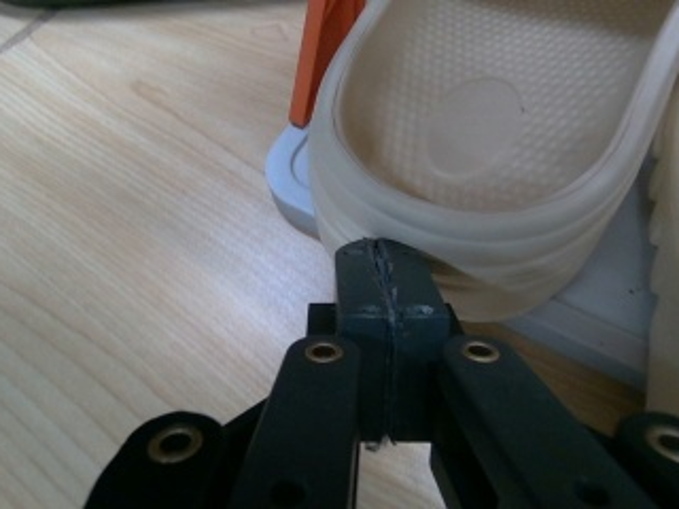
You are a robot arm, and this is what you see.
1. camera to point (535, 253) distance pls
9.7 cm
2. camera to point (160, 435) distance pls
5.8 cm
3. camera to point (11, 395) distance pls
15.3 cm
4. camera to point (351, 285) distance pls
8.6 cm
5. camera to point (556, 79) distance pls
10.2 cm
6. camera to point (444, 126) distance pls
11.4 cm
